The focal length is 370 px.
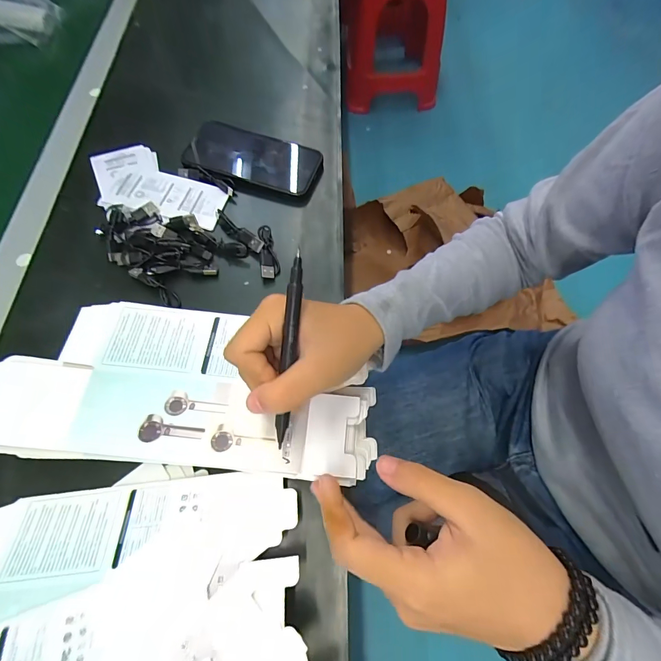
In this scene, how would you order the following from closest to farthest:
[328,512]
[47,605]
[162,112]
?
[328,512], [47,605], [162,112]

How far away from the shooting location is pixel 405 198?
3.932 feet

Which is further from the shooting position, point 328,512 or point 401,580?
point 328,512

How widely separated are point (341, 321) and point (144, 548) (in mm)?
197

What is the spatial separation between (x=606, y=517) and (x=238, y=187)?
1.532 ft

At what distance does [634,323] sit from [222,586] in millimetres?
291

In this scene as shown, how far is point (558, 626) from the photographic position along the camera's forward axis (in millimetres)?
166

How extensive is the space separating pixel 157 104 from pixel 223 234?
0.793 ft

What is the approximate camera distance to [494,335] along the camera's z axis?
0.47 metres

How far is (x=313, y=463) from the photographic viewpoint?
9.91 inches

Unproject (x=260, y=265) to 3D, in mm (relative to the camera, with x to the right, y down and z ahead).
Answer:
(-67, -62, 354)

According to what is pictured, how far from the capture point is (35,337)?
33.4 centimetres

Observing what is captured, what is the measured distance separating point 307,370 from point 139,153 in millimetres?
365

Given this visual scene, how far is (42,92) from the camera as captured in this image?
0.63 meters

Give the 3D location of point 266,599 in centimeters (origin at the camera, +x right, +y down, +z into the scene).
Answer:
(-3.7, 15.7, 21.4)

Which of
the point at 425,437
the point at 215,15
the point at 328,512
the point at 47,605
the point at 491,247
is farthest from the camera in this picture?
the point at 215,15

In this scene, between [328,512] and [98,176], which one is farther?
[98,176]

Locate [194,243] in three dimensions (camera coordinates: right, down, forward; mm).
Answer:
(-136, -87, 366)

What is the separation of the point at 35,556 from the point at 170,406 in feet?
0.42

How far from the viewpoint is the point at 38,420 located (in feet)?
0.83

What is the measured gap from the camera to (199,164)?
40.3 cm

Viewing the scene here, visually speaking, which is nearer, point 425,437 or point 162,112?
point 425,437

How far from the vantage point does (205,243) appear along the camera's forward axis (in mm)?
365
